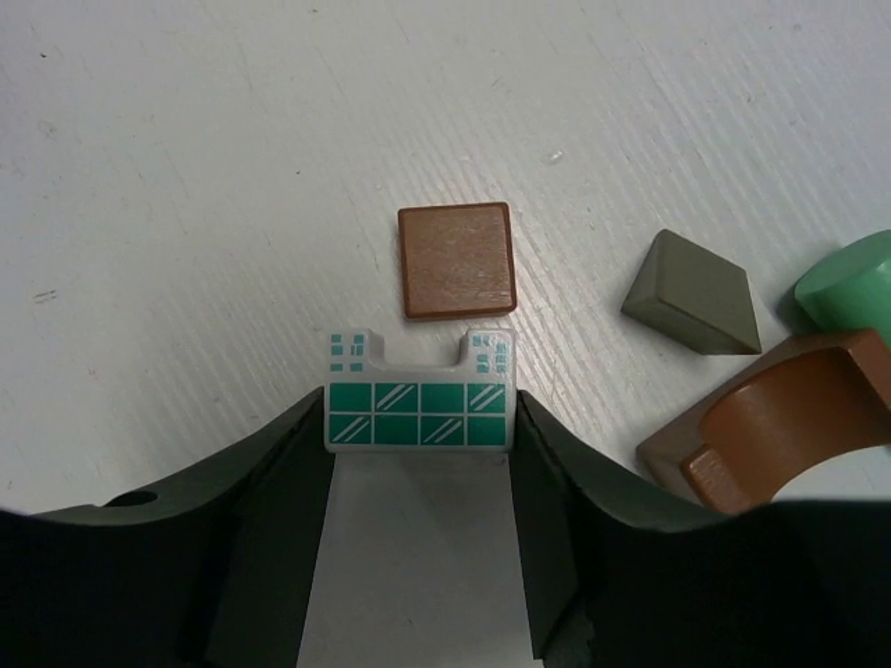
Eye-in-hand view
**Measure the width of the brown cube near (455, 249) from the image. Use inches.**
I'd say 1.1 in.

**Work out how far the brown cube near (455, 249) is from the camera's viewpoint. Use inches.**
Around 5.7 in.

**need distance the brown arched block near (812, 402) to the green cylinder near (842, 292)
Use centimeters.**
Somewhere around 2.9 cm.

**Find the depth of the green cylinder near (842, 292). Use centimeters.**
It's about 13.8 cm away.

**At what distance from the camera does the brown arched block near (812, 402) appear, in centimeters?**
I'd say 14.2 cm.

